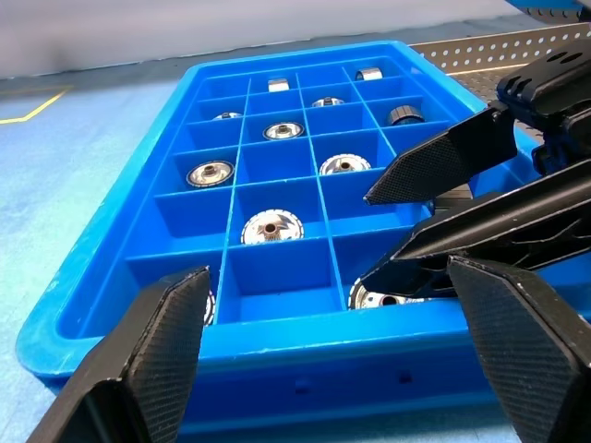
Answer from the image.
I'd like to know which is nearer the camera: the spot at (303, 43) or the spot at (330, 399).
A: the spot at (330, 399)
B: the spot at (303, 43)

A

I'd like to know which is nearer the camera: the spot at (290, 165) or the spot at (460, 281).
A: the spot at (460, 281)
B: the spot at (290, 165)

A

I'd like to know which is nearer the camera: the spot at (448, 158) or the spot at (161, 291).
A: the spot at (448, 158)
B: the spot at (161, 291)

B

So how far away from us is the spot at (536, 327) in this picture?
A: 3.3 centimeters
B: 6.7 centimeters

B

